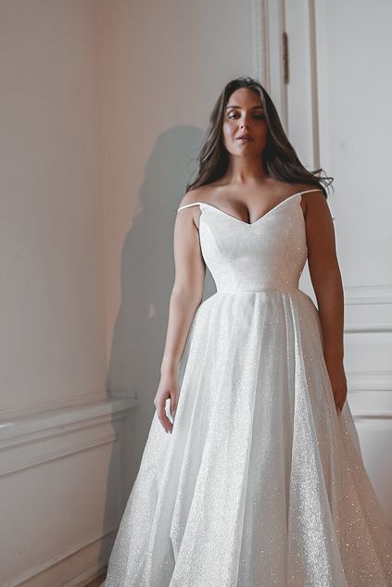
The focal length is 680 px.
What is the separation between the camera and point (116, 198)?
9.45ft

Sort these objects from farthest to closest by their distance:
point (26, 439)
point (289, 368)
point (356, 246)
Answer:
point (356, 246) > point (26, 439) > point (289, 368)

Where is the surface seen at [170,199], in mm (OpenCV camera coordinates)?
(-99, -382, 2801)

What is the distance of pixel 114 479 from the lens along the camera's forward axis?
271cm

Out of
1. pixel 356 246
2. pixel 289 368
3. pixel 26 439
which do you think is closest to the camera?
pixel 289 368

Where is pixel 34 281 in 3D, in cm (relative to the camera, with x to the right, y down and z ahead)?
(-55, -4, 239)

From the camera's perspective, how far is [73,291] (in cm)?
262

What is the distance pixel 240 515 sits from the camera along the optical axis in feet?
5.27

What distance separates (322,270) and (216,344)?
38cm

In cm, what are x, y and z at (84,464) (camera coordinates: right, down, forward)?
(-41, 63, 251)

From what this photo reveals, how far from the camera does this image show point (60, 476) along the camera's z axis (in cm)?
238

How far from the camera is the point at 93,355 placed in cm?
273

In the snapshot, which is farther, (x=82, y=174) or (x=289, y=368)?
(x=82, y=174)

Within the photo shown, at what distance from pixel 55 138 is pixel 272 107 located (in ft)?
3.02

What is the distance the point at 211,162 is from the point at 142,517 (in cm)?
106

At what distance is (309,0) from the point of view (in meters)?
2.68

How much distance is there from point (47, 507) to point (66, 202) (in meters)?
1.11

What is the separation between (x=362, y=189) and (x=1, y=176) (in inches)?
51.3

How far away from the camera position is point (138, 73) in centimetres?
289

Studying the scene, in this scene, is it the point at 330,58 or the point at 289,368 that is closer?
the point at 289,368

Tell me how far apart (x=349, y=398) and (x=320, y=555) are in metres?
1.05

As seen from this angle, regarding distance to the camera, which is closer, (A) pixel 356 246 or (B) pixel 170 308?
(B) pixel 170 308

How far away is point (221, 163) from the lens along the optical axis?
209 centimetres
